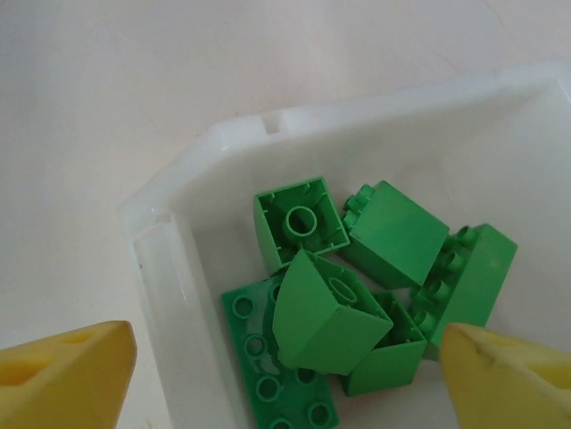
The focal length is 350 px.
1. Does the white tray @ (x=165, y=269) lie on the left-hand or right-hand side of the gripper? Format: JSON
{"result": "left"}
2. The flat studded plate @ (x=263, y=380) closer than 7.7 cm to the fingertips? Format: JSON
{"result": true}
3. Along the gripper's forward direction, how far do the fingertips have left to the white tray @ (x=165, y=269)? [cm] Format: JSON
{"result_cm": 3.2}
